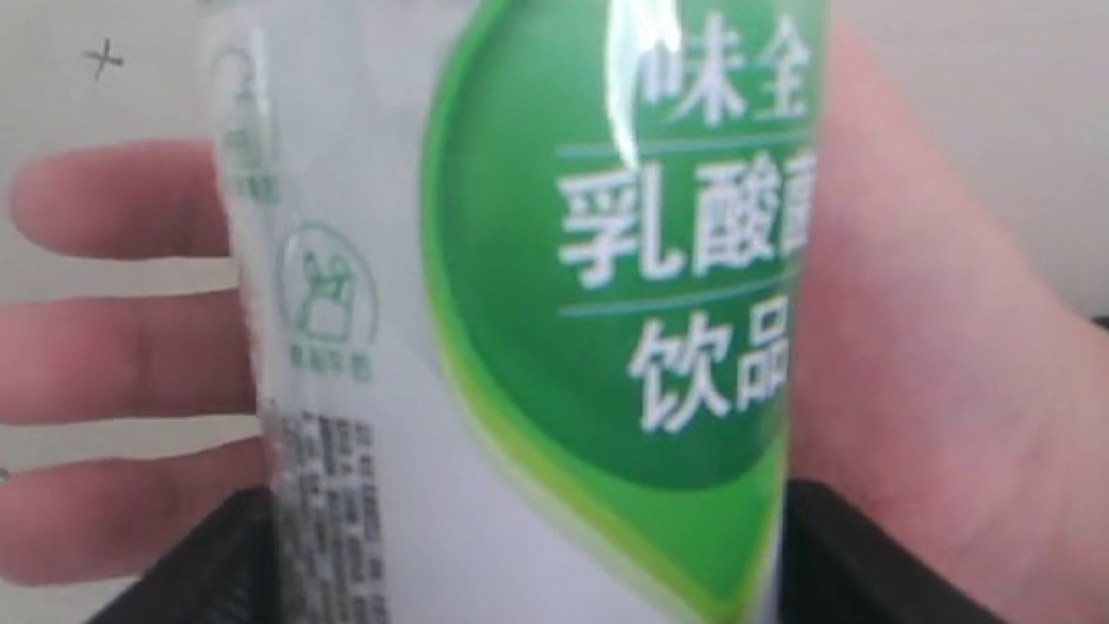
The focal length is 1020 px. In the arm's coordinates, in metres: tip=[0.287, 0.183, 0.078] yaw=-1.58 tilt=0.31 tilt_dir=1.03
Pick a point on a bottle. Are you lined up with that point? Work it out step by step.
Bottle: at (542, 339)
Spot straight below the gripper: (530, 564)
Gap right in the picture ≈ 0.008 m
Gap up in the picture ≈ 0.036 m
Picture right, in the arm's axes = (cos(yaw), sin(yaw)) = (cos(-1.58), sin(-1.58)) = (-0.009, -1.000)
Picture up, in the arm's axes = (-sin(yaw), cos(yaw)) = (1.000, -0.009)
Move = gap right × picture right + gap up × picture up = 0.008 × (-0.009, -1.000) + 0.036 × (1.000, -0.009) = (0.036, -0.008) m
Goal = tip + move = (0.287, 0.183) + (0.036, -0.008) = (0.323, 0.175) m
Distance to move = √(0.036² + (-0.008)²) = 0.037 m
Lined up (within 0.02 m)? 0.037 ≥ 0.02, so no
